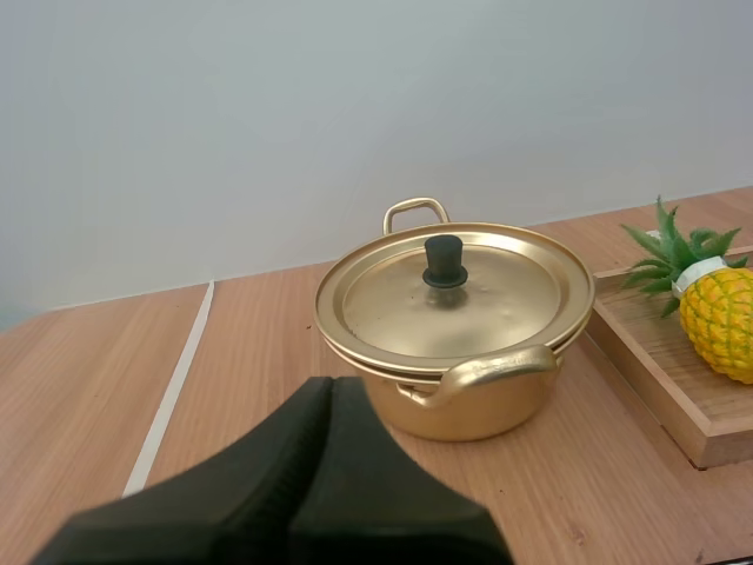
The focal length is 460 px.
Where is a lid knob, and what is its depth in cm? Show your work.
Pixel: (445, 273)
Opposite edges: (445, 234), (445, 287)
Size in pixels = 287 - 234 = 53 px
Actual size ≈ 3.2 cm
Depth = focal length · actual size / size in pixels = 460 · 3.2 / 53 = 27.8 cm
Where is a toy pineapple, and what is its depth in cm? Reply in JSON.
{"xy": [712, 291], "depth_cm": 26.7}
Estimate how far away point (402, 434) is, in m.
0.284
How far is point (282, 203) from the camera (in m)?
0.462
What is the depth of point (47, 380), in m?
0.384
